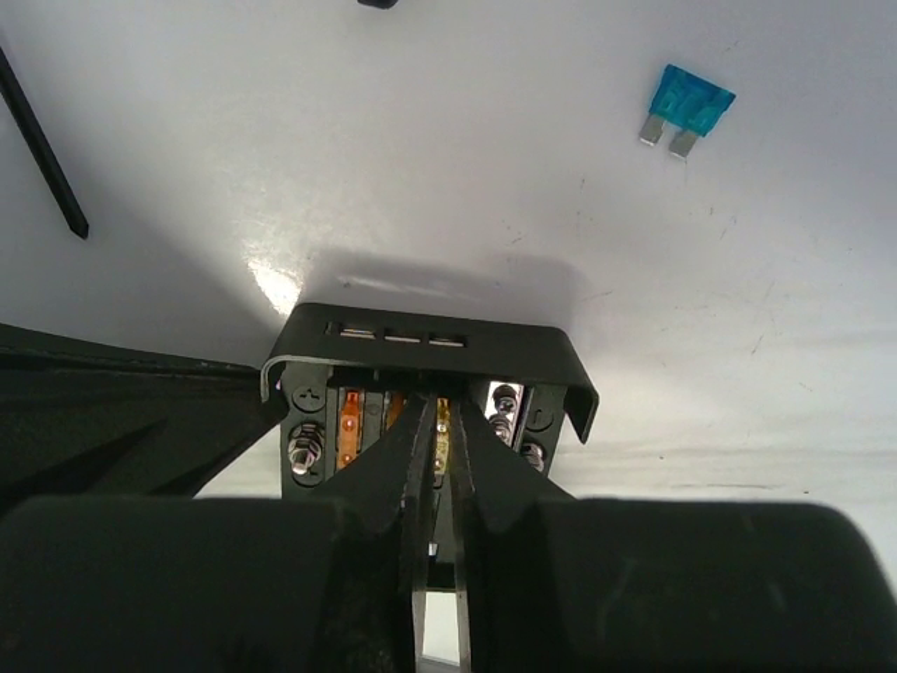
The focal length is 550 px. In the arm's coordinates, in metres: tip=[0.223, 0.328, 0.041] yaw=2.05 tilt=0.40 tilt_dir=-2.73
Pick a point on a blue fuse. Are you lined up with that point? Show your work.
Blue fuse: pixel (693, 104)
Where the gripper would land: (431, 404)
Gap right in the image ≈ 0.066 m
Gap up in the image ≈ 0.074 m
Image right, in the arm's axes = (cos(yaw), sin(yaw)) = (cos(2.05), sin(2.05)) = (-0.461, 0.887)
Image up, in the arm's axes = (-sin(yaw), cos(yaw)) = (-0.887, -0.461)
Move = gap right * image right + gap up * image up = 0.066 * (-0.461, 0.887) + 0.074 * (-0.887, -0.461) = (-0.096, 0.024) m
Goal = tip + move = (0.223, 0.328) + (-0.096, 0.024) = (0.127, 0.352) m
Distance to move = sqrt((-0.096)^2 + 0.024^2) = 0.099 m
Lined up (within 0.02 m)? 0.099 >= 0.02, so no
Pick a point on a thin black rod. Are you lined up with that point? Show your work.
Thin black rod: pixel (53, 178)
Where the gripper would land: (431, 404)
Gap right in the image ≈ -0.093 m
Gap up in the image ≈ 0.058 m
Image right, in the arm's axes = (cos(yaw), sin(yaw)) = (cos(2.05), sin(2.05)) = (-0.461, 0.887)
Image up, in the arm's axes = (-sin(yaw), cos(yaw)) = (-0.887, -0.461)
Move = gap right * image right + gap up * image up = -0.093 * (-0.461, 0.887) + 0.058 * (-0.887, -0.461) = (-0.009, -0.109) m
Goal = tip + move = (0.223, 0.328) + (-0.009, -0.109) = (0.214, 0.219) m
Distance to move = sqrt((-0.009)^2 + (-0.109)^2) = 0.109 m
Lined up (within 0.02 m)? 0.109 >= 0.02, so no
